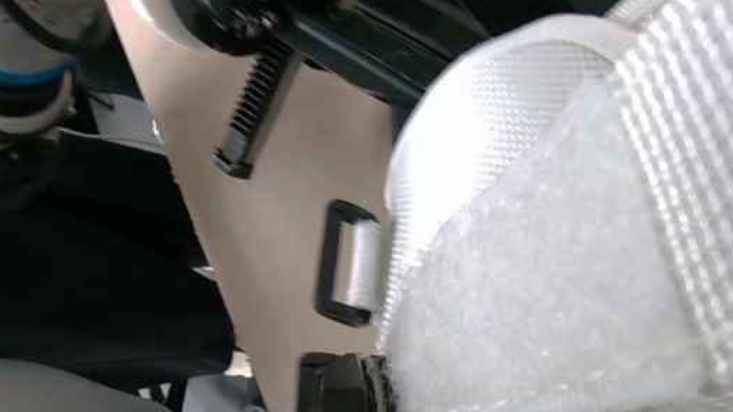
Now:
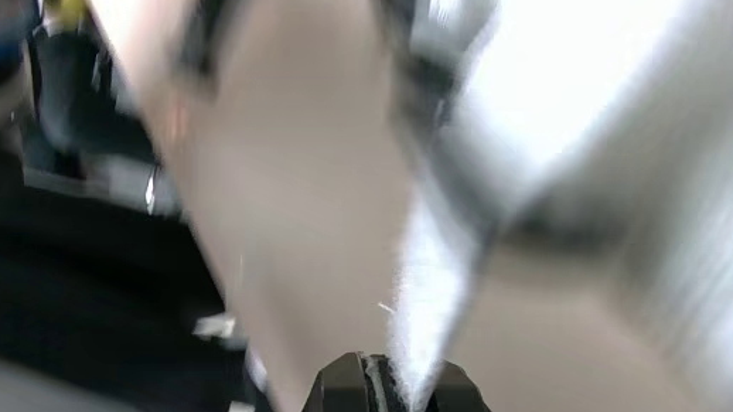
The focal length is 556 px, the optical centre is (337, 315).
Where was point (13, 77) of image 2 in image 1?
[55, 98]
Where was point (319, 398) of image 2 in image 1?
on the gripper
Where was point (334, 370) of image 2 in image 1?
on the gripper
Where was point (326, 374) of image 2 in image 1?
on the gripper
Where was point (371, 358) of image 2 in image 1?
on the gripper
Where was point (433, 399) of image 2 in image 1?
on the gripper
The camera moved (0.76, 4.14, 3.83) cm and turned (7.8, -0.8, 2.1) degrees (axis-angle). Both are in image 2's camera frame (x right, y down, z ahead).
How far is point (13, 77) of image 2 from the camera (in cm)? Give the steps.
Match in image 1: (55, 98)
Lens distortion: small
With the camera's turn undone = (55, 98) rotated by (-7.8, 0.8, -2.1) degrees = (70, 192)
Shift in y = 192 - 77 = 115 px
Pixels from centre = 192 - 315 = -123 px
Depth = (focal length * move down - pixels from centre * move ahead) / shift = (556 * 4.14 - (-123) * 3.83) / 115 = (2301.84 - (-471.09)) / 115 = 2772.93 / 115 = 24.1 cm
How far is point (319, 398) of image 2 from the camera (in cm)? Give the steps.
Match in image 1: it moves with the camera, so can't triangulate
Depth by eye ~ 7.2 cm
